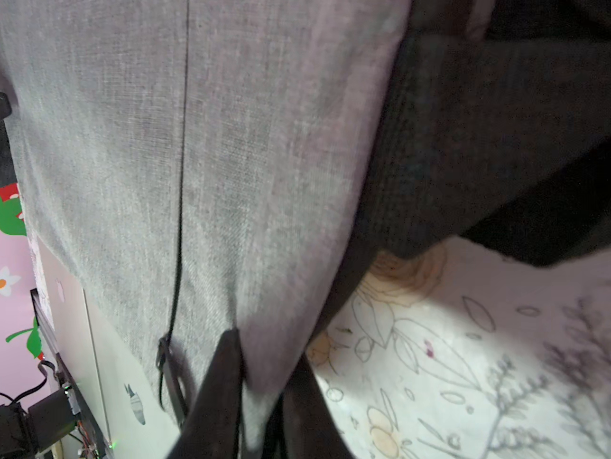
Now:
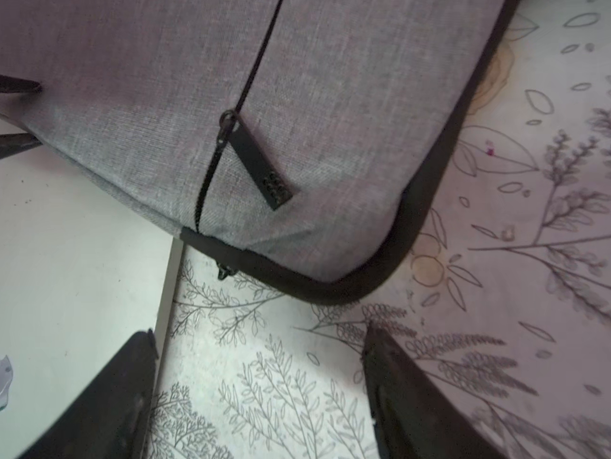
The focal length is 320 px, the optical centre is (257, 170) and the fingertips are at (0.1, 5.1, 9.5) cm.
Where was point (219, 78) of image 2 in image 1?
[159, 291]
